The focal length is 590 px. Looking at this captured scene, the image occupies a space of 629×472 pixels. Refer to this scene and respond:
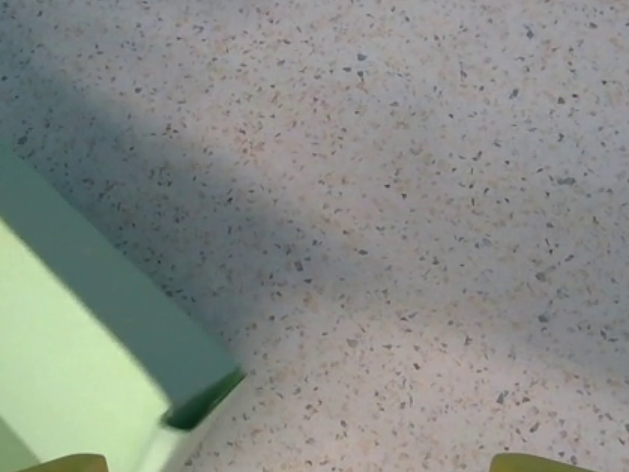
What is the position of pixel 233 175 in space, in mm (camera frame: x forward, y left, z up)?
(272, 38, 28)

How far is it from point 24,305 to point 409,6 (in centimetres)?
21.9

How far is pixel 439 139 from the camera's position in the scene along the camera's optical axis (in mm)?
269

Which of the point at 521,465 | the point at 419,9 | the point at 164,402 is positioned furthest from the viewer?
the point at 419,9

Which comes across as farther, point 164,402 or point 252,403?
point 252,403

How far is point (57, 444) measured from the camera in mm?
223

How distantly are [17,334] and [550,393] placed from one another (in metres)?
0.21

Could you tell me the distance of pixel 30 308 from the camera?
207mm

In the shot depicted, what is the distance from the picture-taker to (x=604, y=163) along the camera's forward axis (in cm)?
25.9

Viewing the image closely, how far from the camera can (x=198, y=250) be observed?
10.33 inches

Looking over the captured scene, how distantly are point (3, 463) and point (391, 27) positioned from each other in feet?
0.84

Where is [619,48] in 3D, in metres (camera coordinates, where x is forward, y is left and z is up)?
(0.275, -0.138, 0.085)

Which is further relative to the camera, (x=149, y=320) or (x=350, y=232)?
(x=350, y=232)

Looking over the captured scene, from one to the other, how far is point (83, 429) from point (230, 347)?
0.218ft

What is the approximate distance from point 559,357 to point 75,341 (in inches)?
7.29

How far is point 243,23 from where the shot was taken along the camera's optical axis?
11.67 inches

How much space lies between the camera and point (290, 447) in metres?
0.23

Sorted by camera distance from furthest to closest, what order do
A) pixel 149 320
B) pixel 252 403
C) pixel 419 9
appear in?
pixel 419 9, pixel 252 403, pixel 149 320

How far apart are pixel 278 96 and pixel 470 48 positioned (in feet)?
0.30

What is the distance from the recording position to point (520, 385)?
0.767ft

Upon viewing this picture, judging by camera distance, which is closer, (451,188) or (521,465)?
(521,465)

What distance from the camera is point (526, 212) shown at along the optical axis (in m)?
0.26

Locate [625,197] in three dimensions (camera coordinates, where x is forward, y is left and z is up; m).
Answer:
(0.254, -0.131, 0.016)
